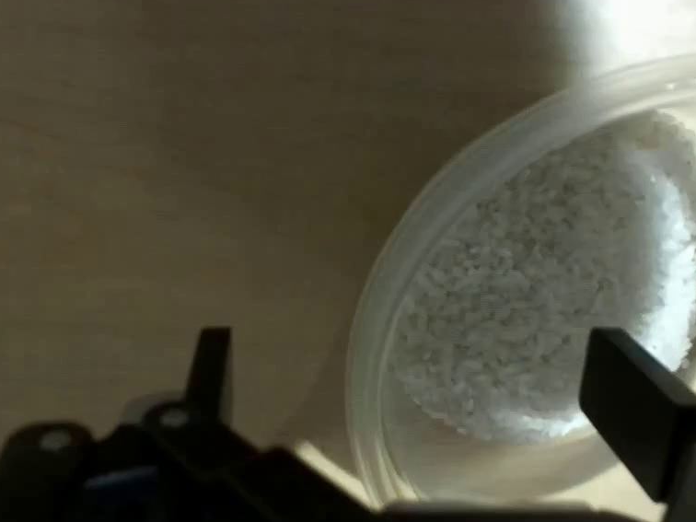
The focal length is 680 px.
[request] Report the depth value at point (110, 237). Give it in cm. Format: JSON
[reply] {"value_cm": 20.3}
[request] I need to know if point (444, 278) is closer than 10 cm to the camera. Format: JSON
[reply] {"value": false}
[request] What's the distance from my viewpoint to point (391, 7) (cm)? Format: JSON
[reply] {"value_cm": 18.7}
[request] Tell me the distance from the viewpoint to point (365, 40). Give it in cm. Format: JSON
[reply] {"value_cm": 18.9}
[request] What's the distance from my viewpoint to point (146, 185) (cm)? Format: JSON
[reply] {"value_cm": 19.8}
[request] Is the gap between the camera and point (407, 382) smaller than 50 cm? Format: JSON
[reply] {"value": true}
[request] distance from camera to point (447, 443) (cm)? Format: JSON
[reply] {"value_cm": 23.2}
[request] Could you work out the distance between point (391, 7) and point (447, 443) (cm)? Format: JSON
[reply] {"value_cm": 14.0}
